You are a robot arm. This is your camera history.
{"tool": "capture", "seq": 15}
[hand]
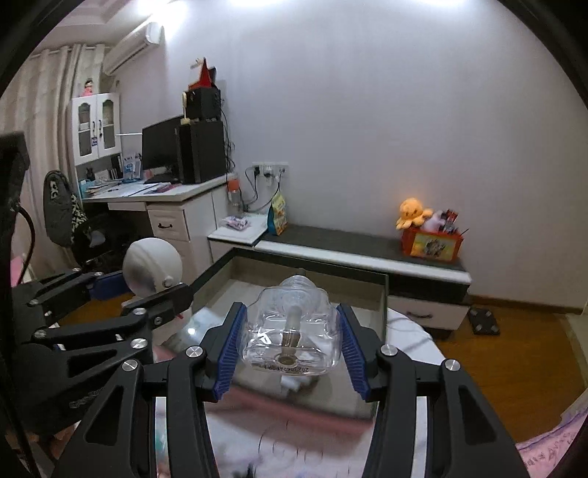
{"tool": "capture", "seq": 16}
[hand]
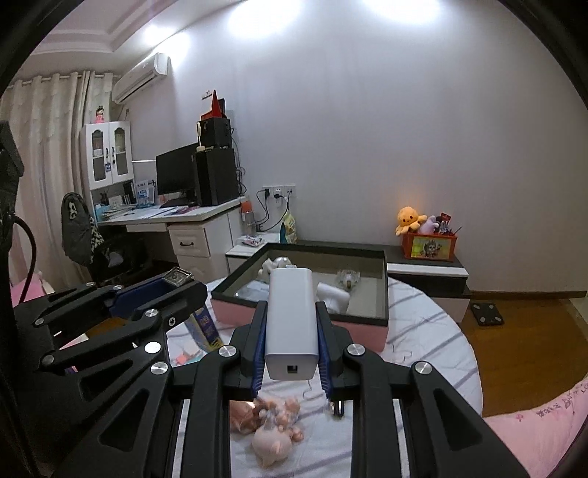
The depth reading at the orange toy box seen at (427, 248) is 112.2 cm.
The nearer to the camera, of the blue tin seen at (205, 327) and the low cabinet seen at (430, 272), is the blue tin.
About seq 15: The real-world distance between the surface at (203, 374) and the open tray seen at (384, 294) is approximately 29.0 cm.
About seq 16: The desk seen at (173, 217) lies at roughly 120.9 cm from the camera.
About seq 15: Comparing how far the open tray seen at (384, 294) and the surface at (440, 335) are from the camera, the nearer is the open tray seen at (384, 294).
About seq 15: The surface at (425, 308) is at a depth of 96.8 cm.
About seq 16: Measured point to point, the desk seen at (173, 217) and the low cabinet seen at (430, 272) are 147.4 cm apart.
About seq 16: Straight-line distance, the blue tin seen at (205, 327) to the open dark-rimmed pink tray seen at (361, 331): 20.2 cm.
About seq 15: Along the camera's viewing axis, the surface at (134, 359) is 6.3 cm out.
